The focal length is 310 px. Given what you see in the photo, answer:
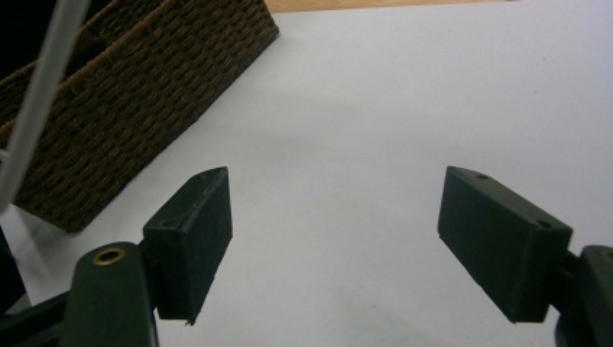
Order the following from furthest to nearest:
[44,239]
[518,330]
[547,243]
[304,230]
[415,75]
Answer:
1. [44,239]
2. [415,75]
3. [304,230]
4. [518,330]
5. [547,243]

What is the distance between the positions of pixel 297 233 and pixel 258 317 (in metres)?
0.06

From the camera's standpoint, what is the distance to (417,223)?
209 millimetres

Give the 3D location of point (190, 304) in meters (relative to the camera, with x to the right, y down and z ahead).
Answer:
(-0.027, 0.030, 0.072)

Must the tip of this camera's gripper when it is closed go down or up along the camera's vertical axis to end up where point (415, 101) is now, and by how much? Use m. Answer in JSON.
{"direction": "up", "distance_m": 0.072}

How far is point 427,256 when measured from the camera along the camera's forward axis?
7.64 inches

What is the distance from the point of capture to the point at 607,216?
0.17 metres

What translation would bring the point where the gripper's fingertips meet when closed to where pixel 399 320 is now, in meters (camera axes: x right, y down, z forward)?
(0.045, 0.075, 0.066)

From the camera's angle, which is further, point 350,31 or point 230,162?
point 350,31

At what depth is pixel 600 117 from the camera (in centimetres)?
20.7

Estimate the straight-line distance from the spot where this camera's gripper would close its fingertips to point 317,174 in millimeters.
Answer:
155

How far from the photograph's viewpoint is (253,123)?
0.35 meters

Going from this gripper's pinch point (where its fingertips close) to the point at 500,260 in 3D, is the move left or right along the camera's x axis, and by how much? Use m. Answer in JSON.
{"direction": "right", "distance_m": 0.040}

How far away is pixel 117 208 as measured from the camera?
34.6 cm

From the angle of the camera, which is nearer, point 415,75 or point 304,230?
point 304,230

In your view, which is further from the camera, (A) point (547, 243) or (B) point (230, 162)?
(B) point (230, 162)

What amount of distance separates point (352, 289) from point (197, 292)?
0.470 ft

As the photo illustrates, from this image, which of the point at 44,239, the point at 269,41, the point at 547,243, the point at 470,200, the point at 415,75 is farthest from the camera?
the point at 269,41

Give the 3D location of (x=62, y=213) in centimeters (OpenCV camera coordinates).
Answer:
(-25.7, 4.1, 33.0)

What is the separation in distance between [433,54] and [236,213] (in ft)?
0.80

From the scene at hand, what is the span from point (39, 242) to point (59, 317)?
402 mm

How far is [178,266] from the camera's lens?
7.0 cm

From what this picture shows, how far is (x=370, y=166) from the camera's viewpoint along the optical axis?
25.1 cm

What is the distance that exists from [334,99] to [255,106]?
9.9cm

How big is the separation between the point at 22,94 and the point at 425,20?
576 mm

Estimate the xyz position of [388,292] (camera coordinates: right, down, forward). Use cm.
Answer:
(5.0, 7.2, 19.0)

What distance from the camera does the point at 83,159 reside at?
1.075 feet
